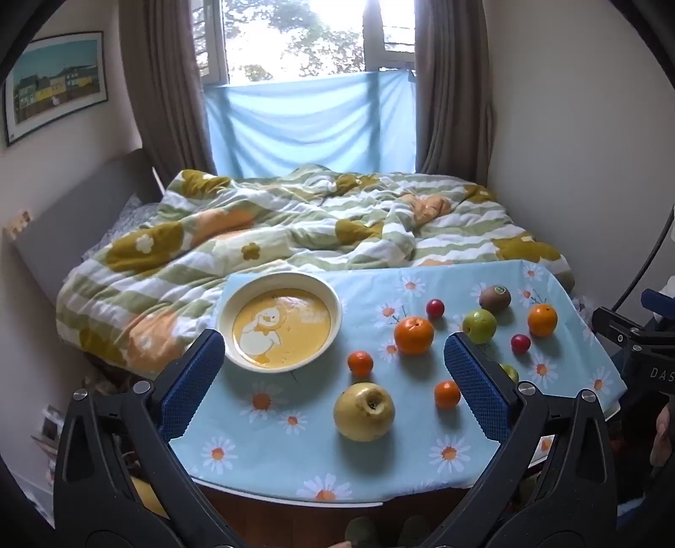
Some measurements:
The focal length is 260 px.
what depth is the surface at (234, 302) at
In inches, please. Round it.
About 17 inches from the camera.
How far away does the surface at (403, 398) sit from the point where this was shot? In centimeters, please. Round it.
It's roughly 30 centimeters from the lens.
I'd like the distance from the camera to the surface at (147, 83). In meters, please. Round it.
Maybe 0.96 meters.
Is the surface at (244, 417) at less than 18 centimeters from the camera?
no
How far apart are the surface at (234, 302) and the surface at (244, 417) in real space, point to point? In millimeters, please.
They're about 201 millimeters apart.
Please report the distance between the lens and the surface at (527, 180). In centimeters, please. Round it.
Around 95 centimeters.
